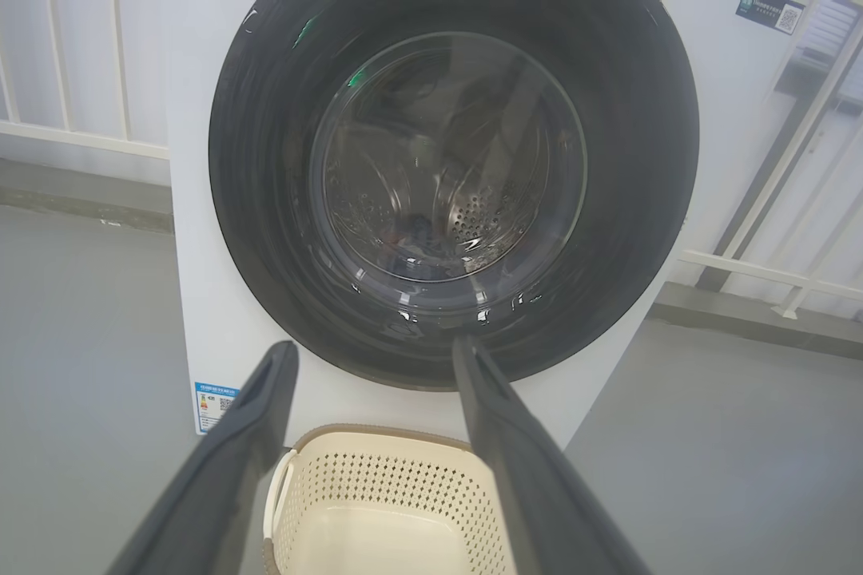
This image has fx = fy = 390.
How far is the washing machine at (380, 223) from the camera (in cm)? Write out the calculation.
Physical span ≈ 53.6 cm
Edge pixels: (174, 223), (685, 223)
Span in the image = 685 − 174 = 511 px
Distance = focal length × physical span / span in the image = 390 × 53.6 / 511 = 40.9 cm
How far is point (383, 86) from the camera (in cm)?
40.1
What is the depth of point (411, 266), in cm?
49.8
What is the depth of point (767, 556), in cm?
58.1
